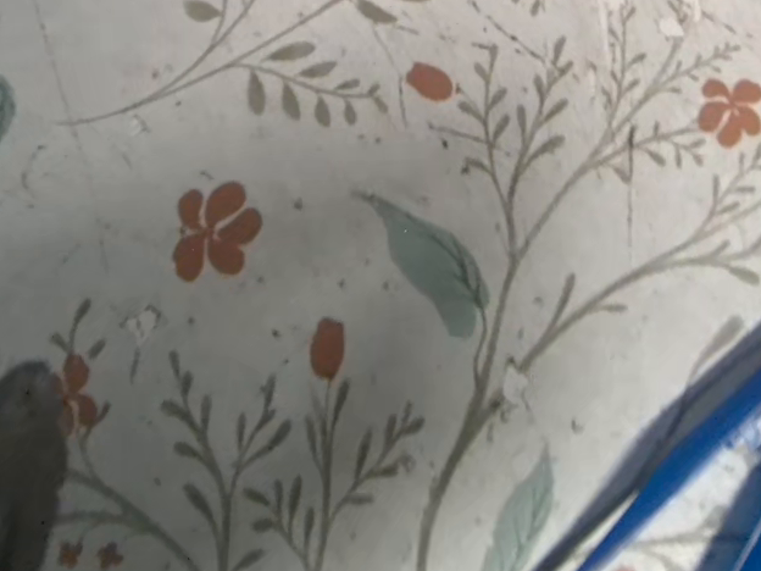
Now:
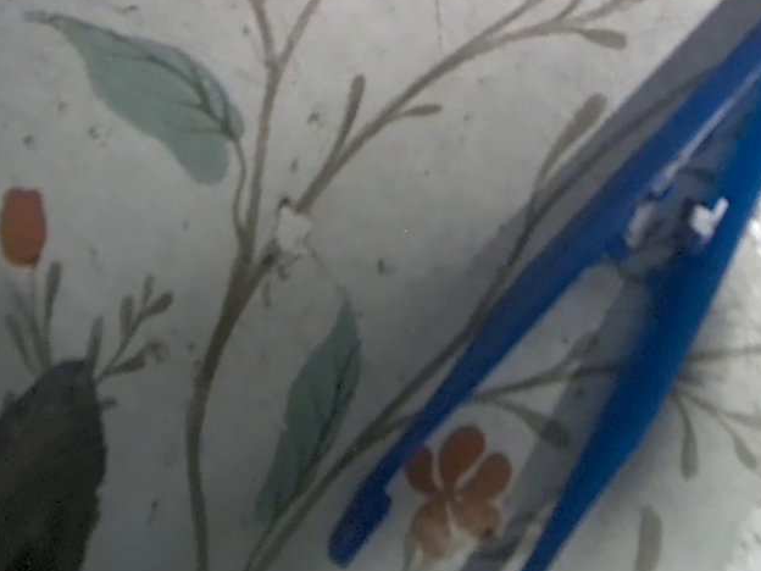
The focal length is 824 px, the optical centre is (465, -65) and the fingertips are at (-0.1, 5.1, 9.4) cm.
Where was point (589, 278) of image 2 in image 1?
[724, 461]
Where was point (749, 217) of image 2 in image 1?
out of view
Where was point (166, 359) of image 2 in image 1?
[413, 471]
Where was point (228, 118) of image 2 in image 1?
[478, 291]
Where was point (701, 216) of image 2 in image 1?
out of view
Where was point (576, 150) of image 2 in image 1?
[719, 356]
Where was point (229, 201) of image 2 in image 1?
[472, 354]
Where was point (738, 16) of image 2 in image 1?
out of view
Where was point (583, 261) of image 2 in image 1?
[721, 446]
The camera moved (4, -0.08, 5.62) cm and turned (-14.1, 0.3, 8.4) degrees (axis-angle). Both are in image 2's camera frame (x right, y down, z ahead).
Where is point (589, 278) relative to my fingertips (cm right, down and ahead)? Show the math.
In image 1: (724, 461)
Lens distortion: small
Corrected for the turn = (724, 461) rotated by (14.1, -0.3, -8.4) degrees = (744, 173)
Shift in x = 744 - 589 = 155 px
Pixels from centre = 744 - 465 = 279 px
Depth = (focal length × move right - pixels from centre × move ahead) / shift = (824 × 4 - 279 × 5.62) / 155 = (3296 - 1567.98) / 155 = 1728.02 / 155 = 11.1 cm
Right of the camera ≈ 1.7 cm
Down from the camera ≈ 4.4 cm
From the fingertips = (right, down, depth) - fingertips = (1.7, 4.4, 11.1) - (-0.1, 5.1, 9.4) = (1.8, -0.7, 1.7) cm
Between the fingers? no
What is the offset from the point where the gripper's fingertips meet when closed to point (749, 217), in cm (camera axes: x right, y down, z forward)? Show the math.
In image 1: out of view, so can't triangulate
Estimated depth ≈ 10.9 cm
Right of the camera ≈ 3.8 cm
Down from the camera ≈ 3.5 cm
From the fingertips = (right, down, depth) - fingertips = (3.8, 3.5, 10.9) - (-0.1, 5.1, 9.4) = (3.9, -1.6, 1.5) cm
Between the fingers? no
